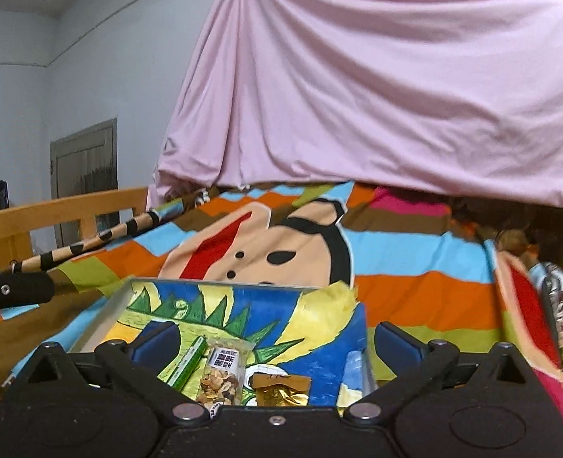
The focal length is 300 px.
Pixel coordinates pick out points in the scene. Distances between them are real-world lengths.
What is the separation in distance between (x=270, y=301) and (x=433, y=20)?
0.658m

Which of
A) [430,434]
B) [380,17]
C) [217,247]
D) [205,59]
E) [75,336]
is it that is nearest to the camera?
[430,434]

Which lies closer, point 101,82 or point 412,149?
point 412,149

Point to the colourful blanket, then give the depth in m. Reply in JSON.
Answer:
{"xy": [415, 296], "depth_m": 0.377}

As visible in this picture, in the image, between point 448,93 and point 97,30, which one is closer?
point 448,93

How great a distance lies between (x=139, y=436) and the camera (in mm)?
39

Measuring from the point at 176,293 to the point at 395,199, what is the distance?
43.1 cm

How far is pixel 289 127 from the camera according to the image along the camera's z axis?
746 millimetres

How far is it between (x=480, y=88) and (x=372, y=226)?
34.3 centimetres

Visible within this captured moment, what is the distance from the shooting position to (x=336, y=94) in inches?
26.42

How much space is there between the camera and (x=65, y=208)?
1.843 feet

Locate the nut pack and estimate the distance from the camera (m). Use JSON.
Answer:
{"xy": [222, 373], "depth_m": 0.278}

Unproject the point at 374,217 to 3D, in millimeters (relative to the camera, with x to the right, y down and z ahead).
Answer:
(162, -21, 509)

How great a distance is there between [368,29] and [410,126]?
0.956ft

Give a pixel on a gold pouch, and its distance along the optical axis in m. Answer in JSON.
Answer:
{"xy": [282, 389], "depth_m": 0.278}

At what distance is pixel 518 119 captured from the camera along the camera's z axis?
37.6 centimetres

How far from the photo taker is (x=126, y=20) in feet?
4.009

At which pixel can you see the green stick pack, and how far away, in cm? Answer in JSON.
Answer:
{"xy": [189, 363], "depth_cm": 30.8}

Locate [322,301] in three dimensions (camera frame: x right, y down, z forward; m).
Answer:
(0.057, 0.100, 0.406)

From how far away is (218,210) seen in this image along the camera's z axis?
62.7 centimetres

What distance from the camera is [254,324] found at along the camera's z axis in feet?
1.291

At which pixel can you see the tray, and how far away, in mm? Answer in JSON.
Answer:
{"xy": [101, 316], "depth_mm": 354}
